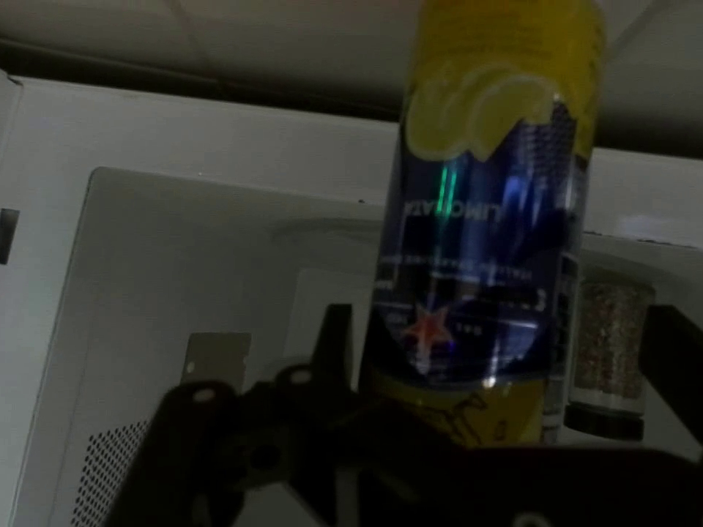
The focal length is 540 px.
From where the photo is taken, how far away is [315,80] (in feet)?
0.794

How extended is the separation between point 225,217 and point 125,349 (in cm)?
8.8

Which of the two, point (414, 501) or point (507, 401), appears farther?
point (507, 401)

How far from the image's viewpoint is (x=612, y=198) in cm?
20.5

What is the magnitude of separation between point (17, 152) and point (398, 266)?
0.209 meters

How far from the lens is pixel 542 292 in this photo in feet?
0.411

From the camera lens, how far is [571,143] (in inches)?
5.06

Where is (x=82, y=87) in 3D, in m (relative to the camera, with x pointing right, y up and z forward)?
(-0.120, 0.079, 0.252)

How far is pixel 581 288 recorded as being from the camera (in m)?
0.305

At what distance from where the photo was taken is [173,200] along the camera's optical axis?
282 mm

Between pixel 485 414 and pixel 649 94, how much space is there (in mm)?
149

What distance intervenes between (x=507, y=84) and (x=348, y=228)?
0.161m

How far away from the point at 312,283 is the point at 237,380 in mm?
148

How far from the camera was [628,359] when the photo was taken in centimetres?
28.7

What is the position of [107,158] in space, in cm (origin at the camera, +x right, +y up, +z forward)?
(-10.7, 4.6, 24.8)

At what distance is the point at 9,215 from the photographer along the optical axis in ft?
0.827

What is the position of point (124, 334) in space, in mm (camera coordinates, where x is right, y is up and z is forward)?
(-117, -37, 290)

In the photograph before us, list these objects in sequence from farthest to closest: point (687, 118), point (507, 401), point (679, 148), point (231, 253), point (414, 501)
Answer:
point (231, 253), point (679, 148), point (687, 118), point (507, 401), point (414, 501)

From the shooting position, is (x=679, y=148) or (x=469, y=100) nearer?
(x=469, y=100)

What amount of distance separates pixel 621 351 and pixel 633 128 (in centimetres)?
12.7

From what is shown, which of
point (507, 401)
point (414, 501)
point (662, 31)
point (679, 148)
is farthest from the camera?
point (679, 148)

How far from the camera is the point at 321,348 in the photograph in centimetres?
13.0

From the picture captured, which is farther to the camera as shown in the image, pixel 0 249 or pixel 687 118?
pixel 0 249
